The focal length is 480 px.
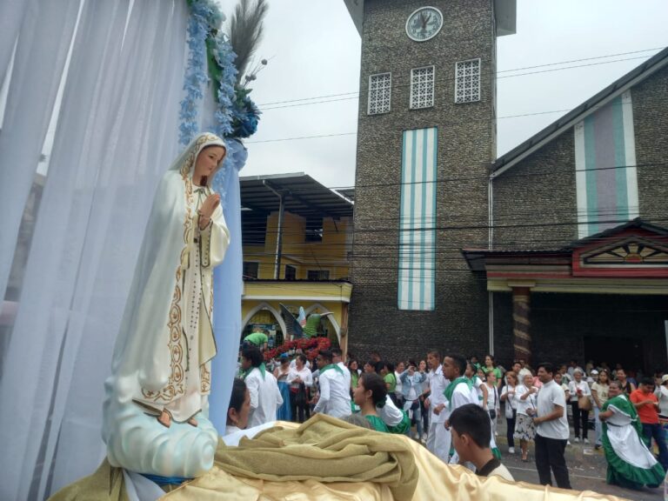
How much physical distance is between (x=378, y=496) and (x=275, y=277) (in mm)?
19557

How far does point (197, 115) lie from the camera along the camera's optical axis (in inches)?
118

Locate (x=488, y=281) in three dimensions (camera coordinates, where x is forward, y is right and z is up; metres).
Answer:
(15.12, 4.82, -0.96)

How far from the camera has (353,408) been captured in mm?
7020

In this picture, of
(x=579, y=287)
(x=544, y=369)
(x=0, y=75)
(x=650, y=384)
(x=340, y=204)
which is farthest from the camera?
(x=340, y=204)

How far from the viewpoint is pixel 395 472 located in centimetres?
196

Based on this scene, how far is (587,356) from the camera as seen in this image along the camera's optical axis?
15164 millimetres

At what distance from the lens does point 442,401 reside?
6594 mm

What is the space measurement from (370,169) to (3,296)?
17.3m

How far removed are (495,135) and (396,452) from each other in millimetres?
18245

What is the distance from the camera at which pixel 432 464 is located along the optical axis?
90.4 inches

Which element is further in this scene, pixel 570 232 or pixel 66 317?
pixel 570 232

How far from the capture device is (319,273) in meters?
22.9

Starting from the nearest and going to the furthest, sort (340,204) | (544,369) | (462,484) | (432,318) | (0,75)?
(0,75), (462,484), (544,369), (432,318), (340,204)

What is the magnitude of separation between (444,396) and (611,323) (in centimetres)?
1105

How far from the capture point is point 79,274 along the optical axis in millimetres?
2285

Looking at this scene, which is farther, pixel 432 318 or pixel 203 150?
pixel 432 318

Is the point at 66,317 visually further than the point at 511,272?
No

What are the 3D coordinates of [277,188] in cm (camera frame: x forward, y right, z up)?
(1967, -228, 252)

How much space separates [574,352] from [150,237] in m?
15.7

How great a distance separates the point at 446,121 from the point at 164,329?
58.2ft

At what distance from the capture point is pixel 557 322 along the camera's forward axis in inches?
604

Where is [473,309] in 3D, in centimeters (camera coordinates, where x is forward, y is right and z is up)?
(1642, 473, -199)
